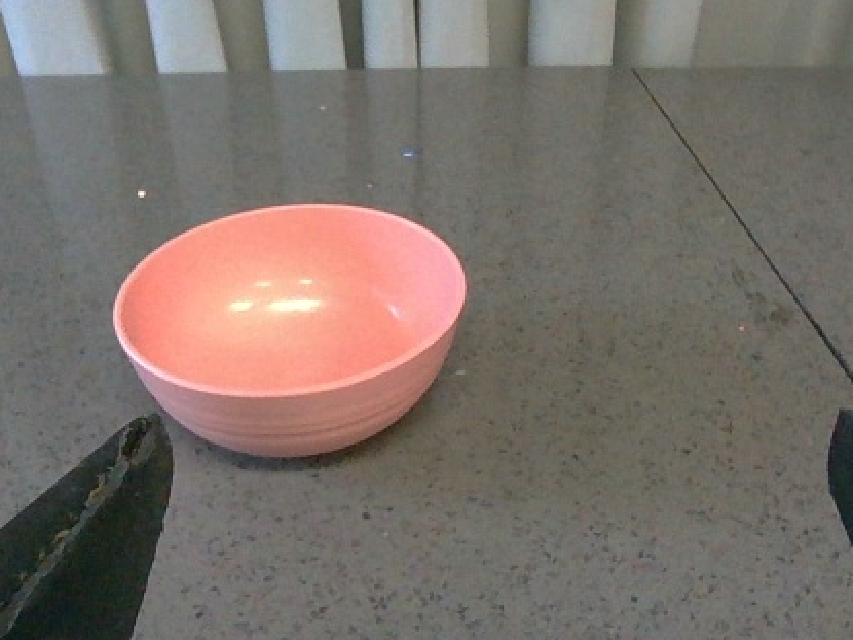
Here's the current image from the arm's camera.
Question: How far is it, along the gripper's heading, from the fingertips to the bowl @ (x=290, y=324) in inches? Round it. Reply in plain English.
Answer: Close to 10 in.

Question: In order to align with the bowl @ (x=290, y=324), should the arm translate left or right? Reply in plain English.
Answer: Left!

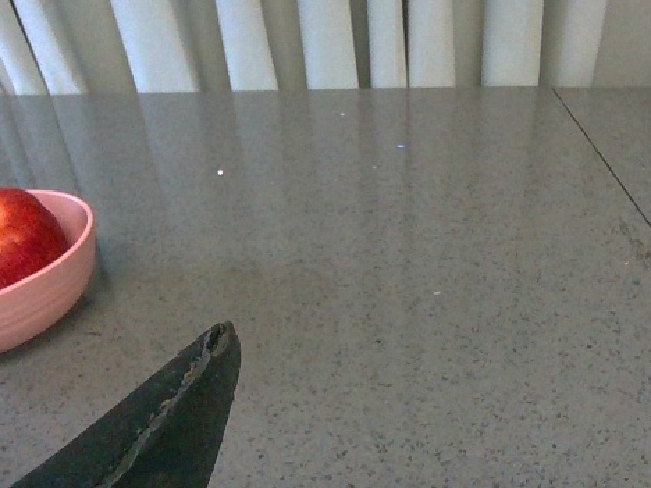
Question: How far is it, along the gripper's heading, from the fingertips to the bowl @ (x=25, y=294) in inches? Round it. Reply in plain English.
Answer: Close to 6 in.

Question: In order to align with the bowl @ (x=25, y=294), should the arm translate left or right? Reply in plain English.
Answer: Left!

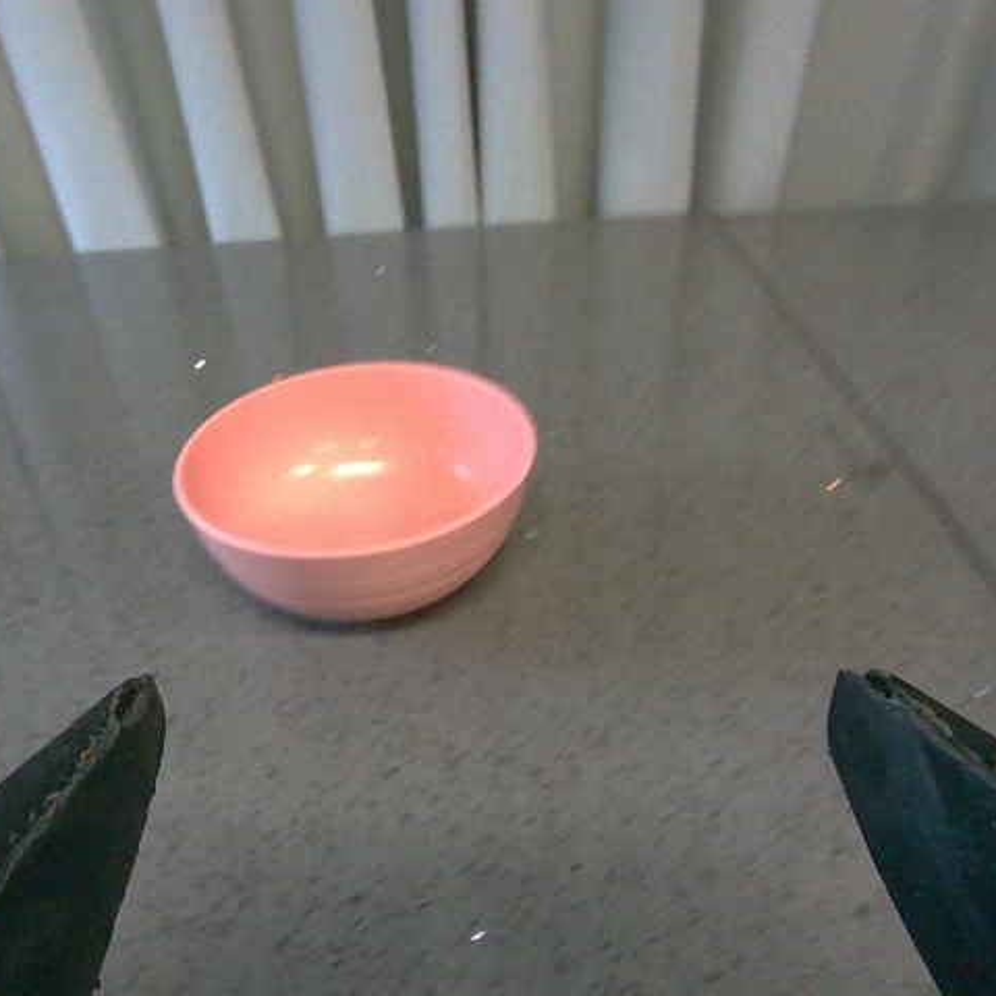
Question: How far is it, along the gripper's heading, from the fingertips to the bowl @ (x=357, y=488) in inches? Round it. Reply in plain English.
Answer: Close to 10 in.

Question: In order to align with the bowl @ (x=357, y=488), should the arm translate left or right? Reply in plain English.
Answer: Left!

